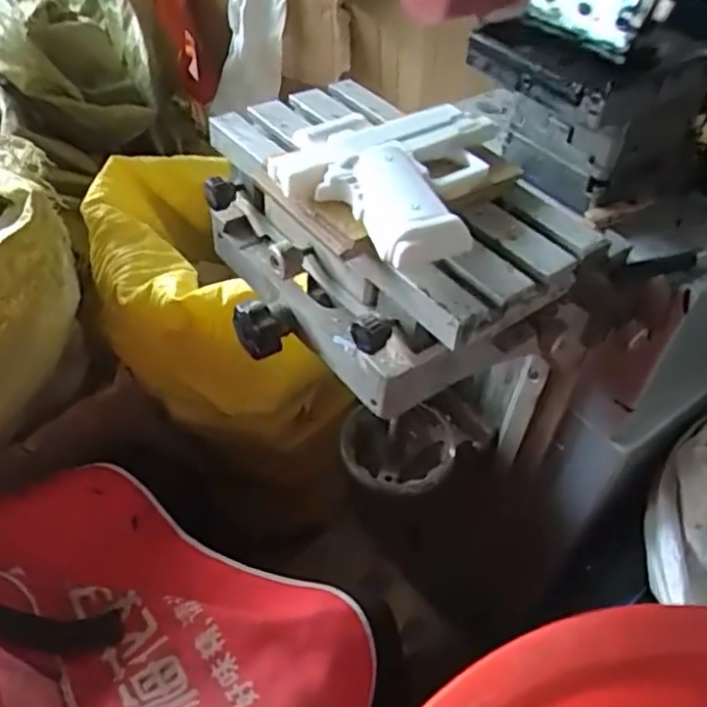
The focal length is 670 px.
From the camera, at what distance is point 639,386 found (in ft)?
1.762

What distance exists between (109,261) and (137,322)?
7.5 centimetres

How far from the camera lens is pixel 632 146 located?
46.8 centimetres

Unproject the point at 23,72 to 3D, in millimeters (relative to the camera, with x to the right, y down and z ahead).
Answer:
(-374, -319, 763)

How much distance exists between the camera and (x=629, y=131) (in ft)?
1.480

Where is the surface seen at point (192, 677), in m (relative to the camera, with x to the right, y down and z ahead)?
(-0.113, 0.227, 0.471)

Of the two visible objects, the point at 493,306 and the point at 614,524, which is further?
the point at 614,524

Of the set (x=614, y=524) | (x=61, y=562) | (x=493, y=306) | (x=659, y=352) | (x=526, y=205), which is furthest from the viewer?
(x=614, y=524)

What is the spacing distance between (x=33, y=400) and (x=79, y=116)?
359 mm

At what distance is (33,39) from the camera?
73.6 centimetres

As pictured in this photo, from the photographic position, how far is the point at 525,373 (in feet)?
1.978

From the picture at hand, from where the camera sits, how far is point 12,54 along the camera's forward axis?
0.746 meters

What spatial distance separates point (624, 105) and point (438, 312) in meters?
0.206

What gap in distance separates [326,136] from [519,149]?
0.691ft

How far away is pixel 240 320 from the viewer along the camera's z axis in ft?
1.362

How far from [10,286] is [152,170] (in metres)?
0.319

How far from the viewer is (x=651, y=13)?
1.336 ft

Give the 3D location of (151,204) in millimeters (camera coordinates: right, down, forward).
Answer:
(-245, -181, 813)

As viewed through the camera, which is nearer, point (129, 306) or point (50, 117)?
point (129, 306)

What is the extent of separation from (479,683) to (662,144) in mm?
407

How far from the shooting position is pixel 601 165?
48.1 centimetres

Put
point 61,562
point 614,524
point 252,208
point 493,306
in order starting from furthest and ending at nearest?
point 614,524
point 61,562
point 252,208
point 493,306
